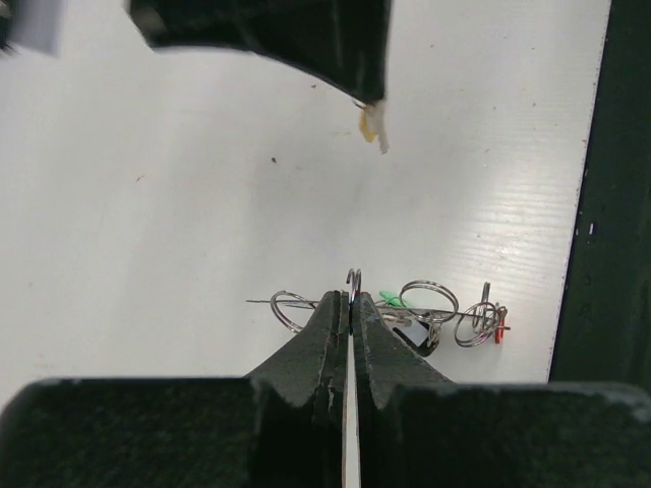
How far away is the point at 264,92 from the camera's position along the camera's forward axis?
1.464ft

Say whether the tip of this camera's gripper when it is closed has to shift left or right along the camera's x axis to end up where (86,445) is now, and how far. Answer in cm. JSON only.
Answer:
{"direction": "left", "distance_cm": 2.6}

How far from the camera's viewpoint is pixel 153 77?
20.12 inches

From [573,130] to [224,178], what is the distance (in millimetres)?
317

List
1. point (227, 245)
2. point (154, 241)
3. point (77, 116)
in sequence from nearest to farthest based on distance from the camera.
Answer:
point (227, 245) < point (154, 241) < point (77, 116)

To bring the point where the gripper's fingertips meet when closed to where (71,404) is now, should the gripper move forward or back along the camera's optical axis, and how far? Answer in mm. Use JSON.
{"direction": "back", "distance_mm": 115}

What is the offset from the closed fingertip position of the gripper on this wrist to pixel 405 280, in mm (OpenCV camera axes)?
(56, 10, 206)

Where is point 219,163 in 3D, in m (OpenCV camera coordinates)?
(-0.107, -0.082, 0.456)

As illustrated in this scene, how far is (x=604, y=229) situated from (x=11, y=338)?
0.639 m

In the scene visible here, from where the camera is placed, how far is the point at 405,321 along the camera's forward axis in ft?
1.143

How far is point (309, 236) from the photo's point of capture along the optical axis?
39.9cm

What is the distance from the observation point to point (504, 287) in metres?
0.323

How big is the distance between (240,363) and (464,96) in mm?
306

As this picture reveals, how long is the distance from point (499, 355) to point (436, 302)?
0.061 meters

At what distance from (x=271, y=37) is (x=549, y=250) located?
244 mm

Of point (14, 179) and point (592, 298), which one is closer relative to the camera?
point (592, 298)

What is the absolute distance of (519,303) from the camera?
0.316m

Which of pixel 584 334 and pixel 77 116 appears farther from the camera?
pixel 77 116

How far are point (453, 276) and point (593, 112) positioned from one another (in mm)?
161

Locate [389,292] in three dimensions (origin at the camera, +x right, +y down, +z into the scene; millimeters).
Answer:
(52, 40, 359)

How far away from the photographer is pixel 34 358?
528 millimetres

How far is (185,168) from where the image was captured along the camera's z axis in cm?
47.4

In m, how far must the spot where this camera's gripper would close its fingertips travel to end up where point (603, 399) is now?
0.119

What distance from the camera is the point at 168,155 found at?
1.597 feet

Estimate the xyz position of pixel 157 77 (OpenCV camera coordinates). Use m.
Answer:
(-0.188, -0.187, 0.509)

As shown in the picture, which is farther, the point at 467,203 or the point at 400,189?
the point at 400,189

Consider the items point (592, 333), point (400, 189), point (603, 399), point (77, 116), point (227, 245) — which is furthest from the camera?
point (77, 116)
